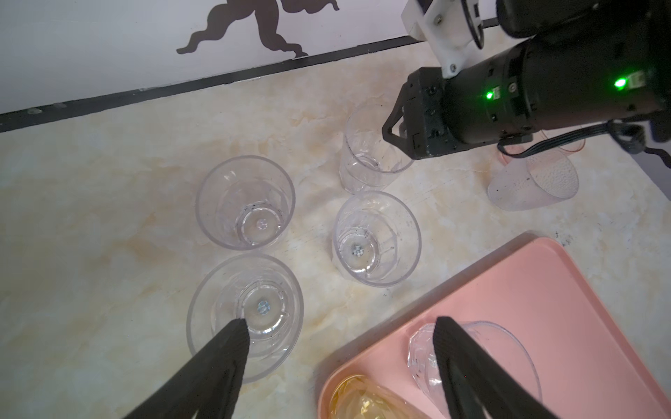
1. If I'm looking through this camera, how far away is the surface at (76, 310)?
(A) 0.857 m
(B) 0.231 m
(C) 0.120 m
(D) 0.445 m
(B)
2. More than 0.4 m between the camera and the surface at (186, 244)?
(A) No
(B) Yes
(A)
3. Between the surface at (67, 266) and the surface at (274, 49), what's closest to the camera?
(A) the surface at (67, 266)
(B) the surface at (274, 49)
(A)
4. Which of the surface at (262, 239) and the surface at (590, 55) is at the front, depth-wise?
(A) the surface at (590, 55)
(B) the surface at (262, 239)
(A)
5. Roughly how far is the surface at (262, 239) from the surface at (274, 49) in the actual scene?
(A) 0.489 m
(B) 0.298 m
(B)
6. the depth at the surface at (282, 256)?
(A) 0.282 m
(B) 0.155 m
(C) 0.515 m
(A)
